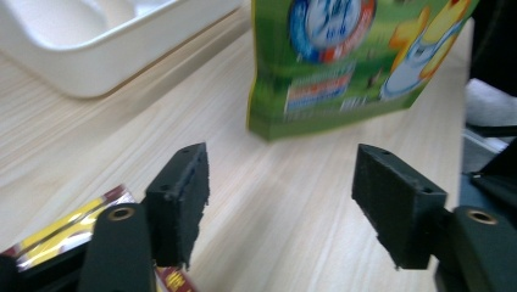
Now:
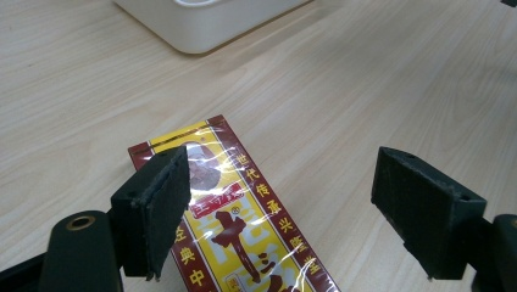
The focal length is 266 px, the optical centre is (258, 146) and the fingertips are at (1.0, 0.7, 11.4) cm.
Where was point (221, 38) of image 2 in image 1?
[122, 75]
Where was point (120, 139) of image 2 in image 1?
out of view
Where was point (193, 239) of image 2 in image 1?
out of view
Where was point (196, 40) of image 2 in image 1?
[89, 83]
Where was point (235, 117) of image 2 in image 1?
[148, 172]
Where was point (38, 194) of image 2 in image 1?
out of view
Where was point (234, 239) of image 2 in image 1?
out of view
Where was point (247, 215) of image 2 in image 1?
out of view
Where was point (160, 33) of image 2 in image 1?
[43, 74]
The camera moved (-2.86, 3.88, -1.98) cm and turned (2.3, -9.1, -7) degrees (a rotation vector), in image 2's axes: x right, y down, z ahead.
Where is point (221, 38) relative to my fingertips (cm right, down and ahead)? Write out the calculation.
Match in image 1: (122, 75)
Lens distortion: small
Without the rotation = (122, 75) rotated by (-2.3, 9.1, 7) degrees = (181, 78)
Disparity in x = 181 − 221 = -40 px
Pixels from centre = 181 − 258 = -77 px
Depth = (focal length × move right − pixels from centre × move ahead) / disparity = (266 × (-2.86) − (-77) × (-1.98)) / (-40) = (-760.76 − 152.46) / (-40) = -913.22 / (-40) = 22.8 cm
Right of the camera = (x − centre x) × depth / focal length = (221 − 258) × 22.8 / 266 = -3.2 cm
Down from the camera = (y − centre y) × depth / focal length = (38 − 146) × 22.8 / 266 = -9.3 cm
From the fingertips = (right, down, depth) − fingertips = (-3.2, -9.3, 22.8) − (1.0, 0.7, 11.4) = (-4.2, -10.0, 11.4) cm
Between the fingers? no
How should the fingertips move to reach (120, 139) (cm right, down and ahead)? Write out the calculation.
Match in image 1: out of view, so can't triangulate
Depth ≈ 17.6 cm
Right of the camera = (x − centre x) × depth / focal length = (120 − 258) × 17.6 / 266 = -9.1 cm
Down from the camera = (y − centre y) × depth / focal length = (139 − 146) × 17.6 / 266 = -0.5 cm
From the fingertips = (right, down, depth) − fingertips = (-9.1, -0.5, 17.6) − (1.0, 0.7, 11.4) = (-10.1, -1.2, 6.2) cm
Between the fingers? no
